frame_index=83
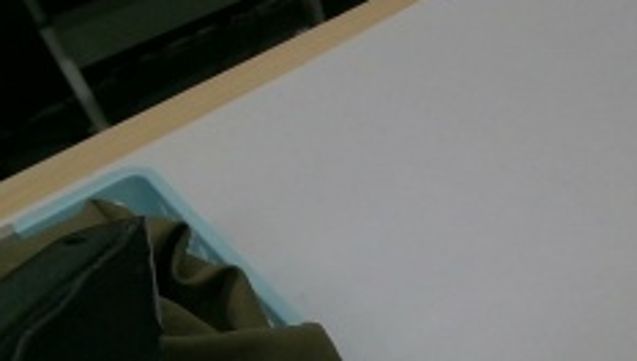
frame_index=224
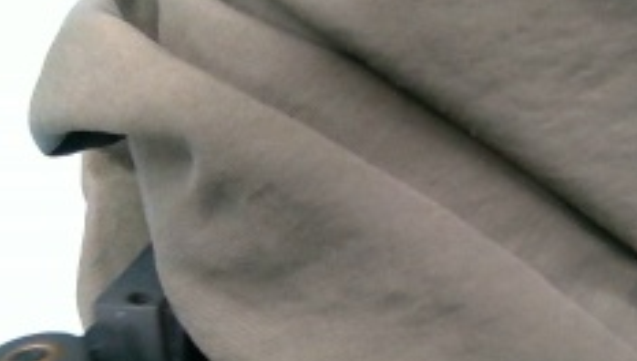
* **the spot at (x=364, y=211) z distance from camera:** 6.1 cm
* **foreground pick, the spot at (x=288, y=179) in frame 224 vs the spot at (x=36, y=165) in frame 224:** the spot at (x=288, y=179) in frame 224
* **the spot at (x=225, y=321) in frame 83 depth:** 17.9 cm
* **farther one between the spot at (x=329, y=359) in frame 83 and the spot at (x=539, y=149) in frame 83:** the spot at (x=539, y=149) in frame 83
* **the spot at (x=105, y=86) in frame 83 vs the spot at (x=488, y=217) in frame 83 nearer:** the spot at (x=488, y=217) in frame 83
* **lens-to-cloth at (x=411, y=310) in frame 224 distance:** 6.1 cm
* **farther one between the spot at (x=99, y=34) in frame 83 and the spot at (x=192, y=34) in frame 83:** the spot at (x=192, y=34) in frame 83
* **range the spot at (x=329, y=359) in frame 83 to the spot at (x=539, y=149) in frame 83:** 26.6 cm
